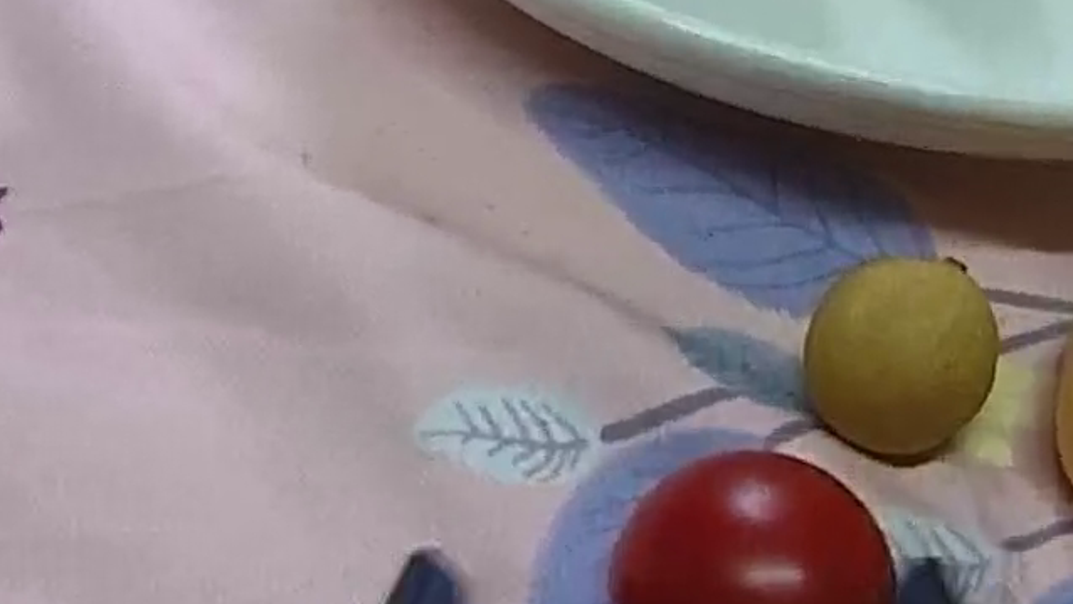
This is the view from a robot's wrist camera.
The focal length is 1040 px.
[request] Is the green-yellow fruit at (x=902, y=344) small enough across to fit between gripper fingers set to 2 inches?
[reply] yes
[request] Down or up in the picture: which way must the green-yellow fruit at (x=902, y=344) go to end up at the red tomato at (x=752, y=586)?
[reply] down
